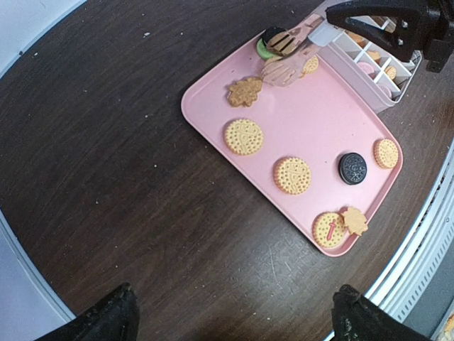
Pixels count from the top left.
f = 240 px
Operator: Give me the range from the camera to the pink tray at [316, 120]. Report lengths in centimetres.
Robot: Its depth is about 32.0 centimetres.
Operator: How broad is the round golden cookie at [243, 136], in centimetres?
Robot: That'd be about 4.9 centimetres.
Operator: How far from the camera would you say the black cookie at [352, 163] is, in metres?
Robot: It's roughly 0.308 metres from the lens.
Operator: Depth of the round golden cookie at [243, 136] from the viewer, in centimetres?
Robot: Its depth is about 29.5 centimetres.
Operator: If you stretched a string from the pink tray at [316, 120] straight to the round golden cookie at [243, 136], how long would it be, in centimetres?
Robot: About 11.2 centimetres.
